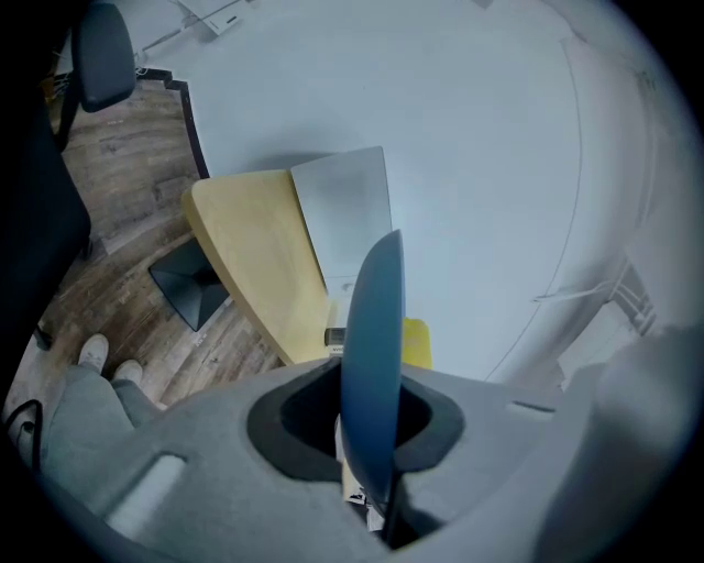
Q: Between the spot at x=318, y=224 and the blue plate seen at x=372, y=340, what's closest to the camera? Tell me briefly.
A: Should be the blue plate seen at x=372, y=340.
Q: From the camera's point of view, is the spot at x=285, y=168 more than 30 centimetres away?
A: yes
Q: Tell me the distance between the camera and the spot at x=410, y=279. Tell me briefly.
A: About 88.3 centimetres from the camera.
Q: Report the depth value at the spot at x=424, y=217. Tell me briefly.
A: I'd estimate 68.4 centimetres.
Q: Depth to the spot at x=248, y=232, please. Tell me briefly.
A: About 25.6 centimetres.
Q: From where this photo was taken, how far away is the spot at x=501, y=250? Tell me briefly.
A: Its depth is about 69.7 centimetres.
